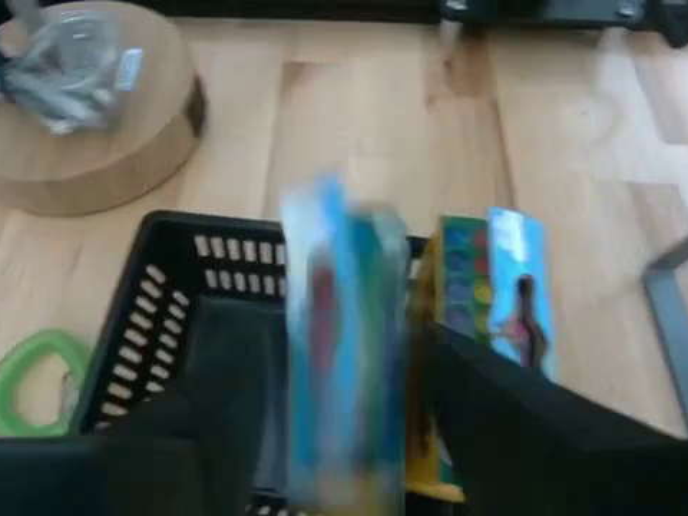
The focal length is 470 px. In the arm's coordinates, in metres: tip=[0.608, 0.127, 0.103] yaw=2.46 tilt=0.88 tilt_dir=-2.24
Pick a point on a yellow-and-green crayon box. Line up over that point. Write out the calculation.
Yellow-and-green crayon box: at (343, 344)
Spot straight below the gripper: (354, 339)
Gap right in the image ≈ -0.003 m
Gap up in the image ≈ -0.003 m
Image right, in the arm's axes = (cos(yaw), sin(yaw)) = (cos(2.46), sin(2.46)) = (-0.777, 0.630)
Image up, in the arm's axes = (-sin(yaw), cos(yaw)) = (-0.630, -0.777)
Move = gap right × image right + gap up × image up = -0.003 × (-0.777, 0.630) + (-0.003) × (-0.630, -0.777) = (0.004, 0.000) m
New position = tip + move = (0.608, 0.127) + (0.004, 0.000) = (0.612, 0.127) m
Length of the move = √(0.004² + 0.000²) = 0.004 m
Lined up before the move (within 0.02 m)? 0.004 < 0.02, so yes
